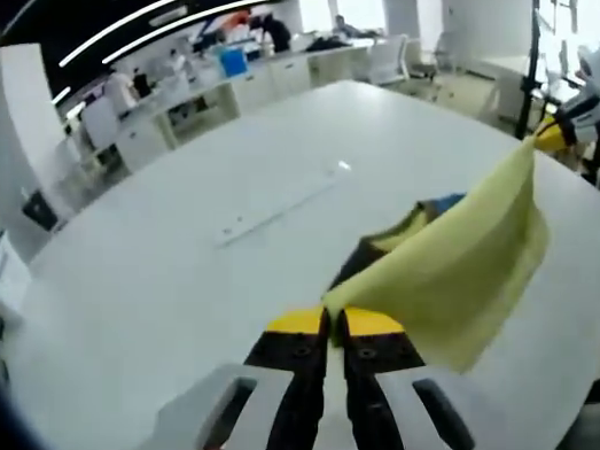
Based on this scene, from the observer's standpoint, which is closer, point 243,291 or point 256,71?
point 243,291

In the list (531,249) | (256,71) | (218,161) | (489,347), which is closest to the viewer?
(489,347)

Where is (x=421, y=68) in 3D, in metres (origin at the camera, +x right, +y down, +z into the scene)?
(1.519, -2.017, 2.379)

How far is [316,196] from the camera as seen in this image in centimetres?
42.8

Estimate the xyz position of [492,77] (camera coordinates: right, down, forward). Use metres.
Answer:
(3.346, -2.591, 2.696)

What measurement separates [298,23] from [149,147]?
5232 millimetres

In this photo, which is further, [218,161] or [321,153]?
[218,161]

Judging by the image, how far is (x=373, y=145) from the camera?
0.51m

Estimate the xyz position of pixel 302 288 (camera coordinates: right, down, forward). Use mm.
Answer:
(2, 82, 309)

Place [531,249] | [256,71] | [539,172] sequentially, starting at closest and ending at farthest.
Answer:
1. [531,249]
2. [539,172]
3. [256,71]

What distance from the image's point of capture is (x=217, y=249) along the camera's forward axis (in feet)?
1.29

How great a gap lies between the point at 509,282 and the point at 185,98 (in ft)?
7.34

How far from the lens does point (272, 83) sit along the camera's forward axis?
196.6 cm

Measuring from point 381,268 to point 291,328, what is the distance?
0.211 feet

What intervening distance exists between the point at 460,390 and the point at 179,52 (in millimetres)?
6722

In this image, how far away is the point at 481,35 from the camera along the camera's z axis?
230.6cm

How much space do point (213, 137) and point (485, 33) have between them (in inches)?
184.05

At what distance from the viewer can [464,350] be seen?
19.0cm

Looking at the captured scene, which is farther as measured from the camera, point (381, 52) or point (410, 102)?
point (381, 52)

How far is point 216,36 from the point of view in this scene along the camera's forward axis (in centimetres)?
400.8

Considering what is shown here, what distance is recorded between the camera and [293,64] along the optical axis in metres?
1.95

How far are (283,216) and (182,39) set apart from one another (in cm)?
647.8

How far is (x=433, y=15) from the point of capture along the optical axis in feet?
7.98
